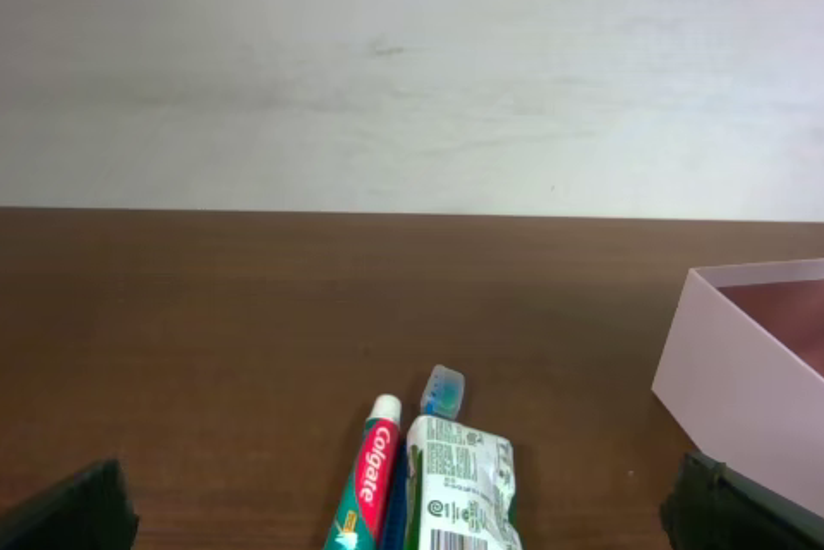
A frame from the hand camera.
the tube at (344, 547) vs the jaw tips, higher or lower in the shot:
Lower.
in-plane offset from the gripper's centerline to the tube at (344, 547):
2.7cm to the left / 14.3cm down.
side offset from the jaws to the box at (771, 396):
17.3cm to the right.
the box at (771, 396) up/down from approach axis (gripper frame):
8.7cm down.
